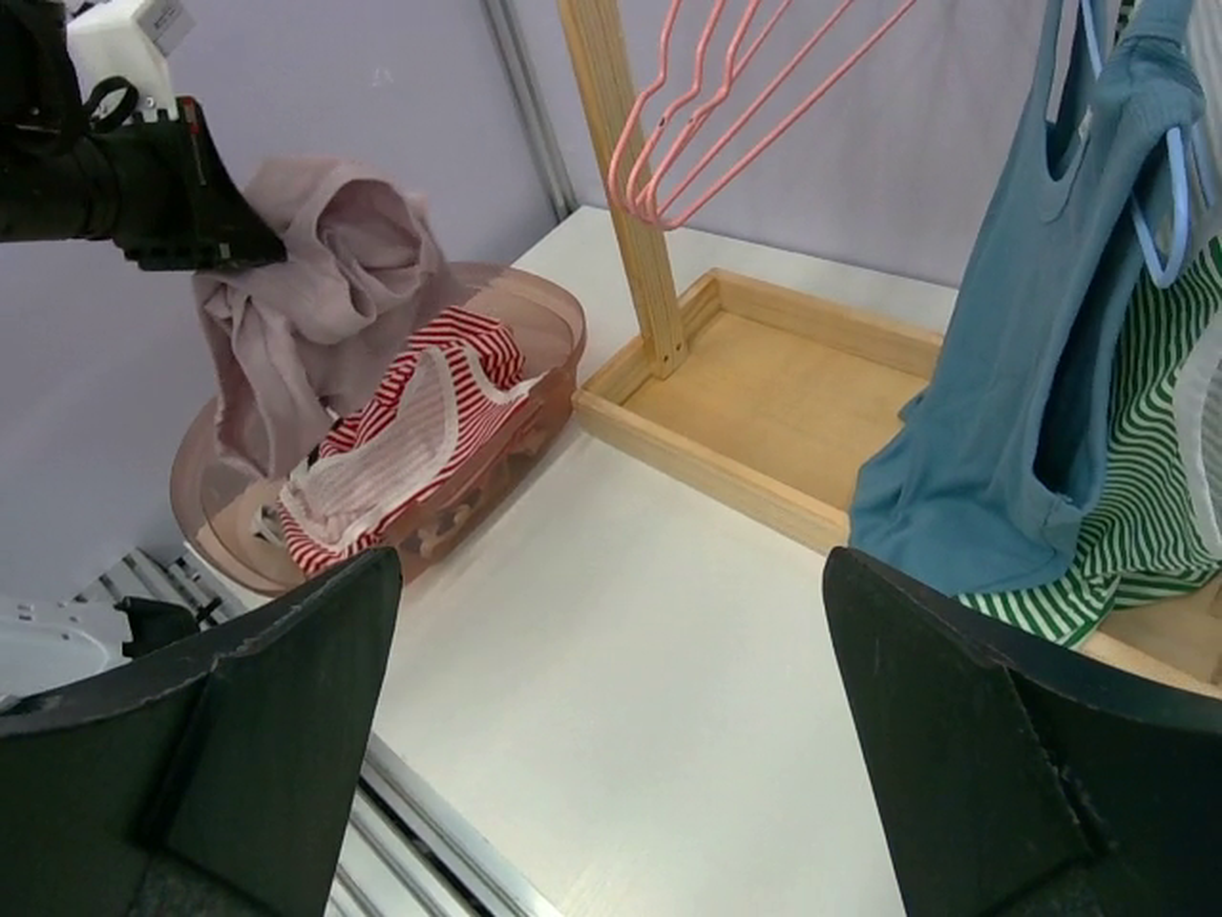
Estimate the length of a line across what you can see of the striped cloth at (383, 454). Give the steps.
Actual span ~ 31.3 cm
Opposite edges: (288, 550), (508, 330)
Span in the image = sqrt((508 - 288)**2 + (550 - 330)**2) = 311 px
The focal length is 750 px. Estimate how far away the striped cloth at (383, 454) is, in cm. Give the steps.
Depth = focal length * actual span / span in the image = 750 * 31.3 / 311 = 75.5 cm
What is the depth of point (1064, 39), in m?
0.439
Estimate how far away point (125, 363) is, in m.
0.756
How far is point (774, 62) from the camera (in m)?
0.749
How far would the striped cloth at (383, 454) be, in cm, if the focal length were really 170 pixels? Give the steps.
Depth = focal length * actual span / span in the image = 170 * 31.3 / 311 = 17.1 cm
